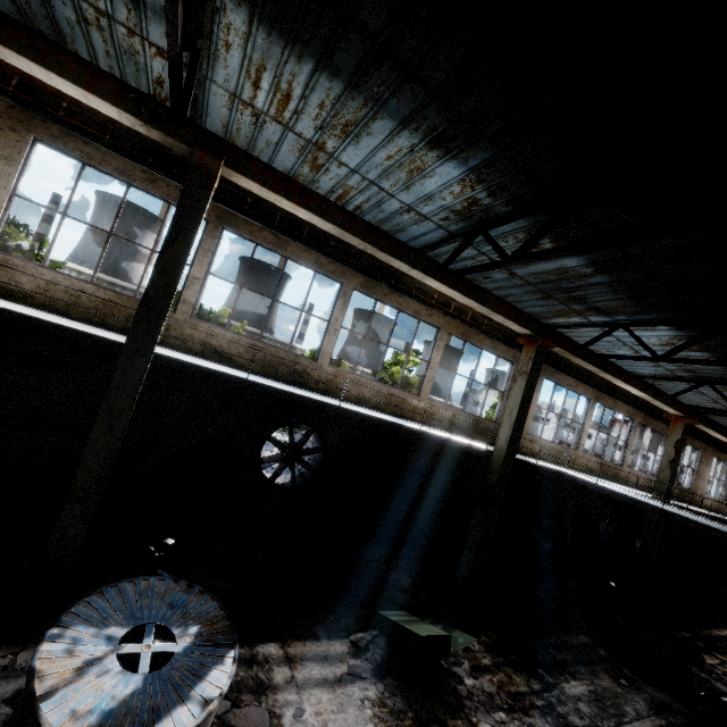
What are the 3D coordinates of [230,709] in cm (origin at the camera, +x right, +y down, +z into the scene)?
(-179, 463, 487)

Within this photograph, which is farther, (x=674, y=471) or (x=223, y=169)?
(x=674, y=471)

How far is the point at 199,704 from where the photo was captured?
3848mm

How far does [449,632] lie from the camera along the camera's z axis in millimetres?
7234

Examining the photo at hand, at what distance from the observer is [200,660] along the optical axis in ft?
14.0

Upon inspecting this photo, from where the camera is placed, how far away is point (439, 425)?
44.4 ft

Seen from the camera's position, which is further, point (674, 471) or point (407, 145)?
point (674, 471)

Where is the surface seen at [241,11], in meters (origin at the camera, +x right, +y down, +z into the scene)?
(-1.90, -5.47, 5.66)

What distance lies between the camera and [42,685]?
11.4 feet

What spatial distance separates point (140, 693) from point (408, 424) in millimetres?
7992

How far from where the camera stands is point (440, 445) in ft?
44.7

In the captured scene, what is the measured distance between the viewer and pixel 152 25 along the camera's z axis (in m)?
6.43

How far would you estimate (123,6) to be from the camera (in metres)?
6.22

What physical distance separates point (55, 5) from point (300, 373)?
8.94m

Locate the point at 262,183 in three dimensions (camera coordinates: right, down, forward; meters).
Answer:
(-1.99, -3.56, 7.18)

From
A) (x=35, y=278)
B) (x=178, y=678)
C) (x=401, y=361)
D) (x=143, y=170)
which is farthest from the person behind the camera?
(x=401, y=361)

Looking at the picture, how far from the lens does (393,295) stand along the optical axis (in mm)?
12227

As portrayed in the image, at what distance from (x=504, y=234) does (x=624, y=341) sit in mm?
8421

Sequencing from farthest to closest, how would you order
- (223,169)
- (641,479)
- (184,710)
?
1. (641,479)
2. (223,169)
3. (184,710)

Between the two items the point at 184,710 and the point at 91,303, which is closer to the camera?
the point at 184,710

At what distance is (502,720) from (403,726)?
2.01 m

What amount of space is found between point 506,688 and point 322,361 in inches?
340

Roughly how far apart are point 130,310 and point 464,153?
27.6ft
